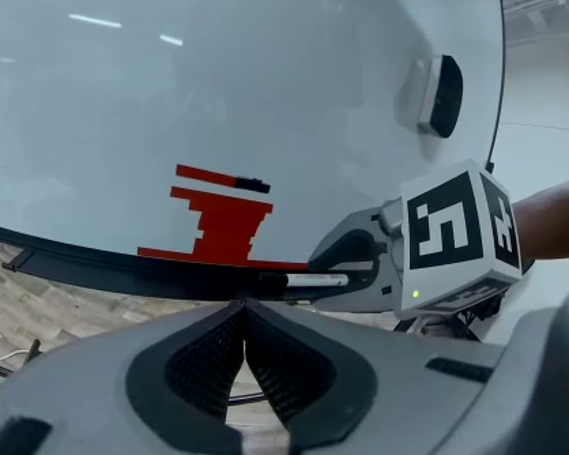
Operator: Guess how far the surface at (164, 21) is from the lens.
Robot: About 95 millimeters from the camera.
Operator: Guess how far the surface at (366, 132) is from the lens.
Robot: About 230 millimeters from the camera.
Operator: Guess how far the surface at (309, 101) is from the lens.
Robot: About 183 millimeters from the camera.
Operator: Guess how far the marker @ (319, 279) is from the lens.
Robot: About 286 millimeters from the camera.
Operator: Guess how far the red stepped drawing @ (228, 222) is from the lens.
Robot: About 206 millimeters from the camera.
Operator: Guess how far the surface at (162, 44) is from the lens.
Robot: About 105 millimeters from the camera.
